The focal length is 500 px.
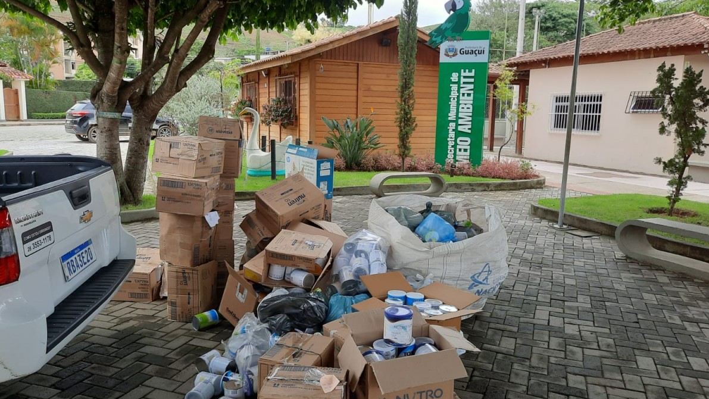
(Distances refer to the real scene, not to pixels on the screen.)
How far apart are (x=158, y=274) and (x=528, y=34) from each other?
48962 mm

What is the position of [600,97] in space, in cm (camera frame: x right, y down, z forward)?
(798, -330, 1635)

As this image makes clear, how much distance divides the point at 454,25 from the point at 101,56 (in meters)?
8.06

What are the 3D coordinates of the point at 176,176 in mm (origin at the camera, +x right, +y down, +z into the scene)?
(-1447, -187, 4086)

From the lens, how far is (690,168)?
1157 centimetres

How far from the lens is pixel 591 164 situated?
16.7m

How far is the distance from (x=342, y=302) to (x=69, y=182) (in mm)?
1904

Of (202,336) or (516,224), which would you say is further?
(516,224)

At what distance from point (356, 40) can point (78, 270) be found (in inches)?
536

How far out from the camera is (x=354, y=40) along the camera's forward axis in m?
15.3

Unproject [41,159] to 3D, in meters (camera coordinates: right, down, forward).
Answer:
(-2.28, -0.29, 3.65)

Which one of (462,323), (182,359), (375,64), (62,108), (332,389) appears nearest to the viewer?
(332,389)

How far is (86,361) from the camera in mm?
3527

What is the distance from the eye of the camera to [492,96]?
19.1 m

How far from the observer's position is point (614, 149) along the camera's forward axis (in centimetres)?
1585

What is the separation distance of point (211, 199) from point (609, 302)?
3.86 m

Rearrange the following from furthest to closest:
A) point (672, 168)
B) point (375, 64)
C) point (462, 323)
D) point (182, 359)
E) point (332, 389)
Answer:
point (375, 64) → point (672, 168) → point (462, 323) → point (182, 359) → point (332, 389)

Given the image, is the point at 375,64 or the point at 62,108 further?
the point at 62,108

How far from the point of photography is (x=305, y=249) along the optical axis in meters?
4.00

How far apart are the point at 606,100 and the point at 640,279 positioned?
1216 cm

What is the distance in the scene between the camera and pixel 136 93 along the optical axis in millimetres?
7516

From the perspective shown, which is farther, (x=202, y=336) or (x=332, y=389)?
(x=202, y=336)

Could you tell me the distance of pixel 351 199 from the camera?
10.1 metres
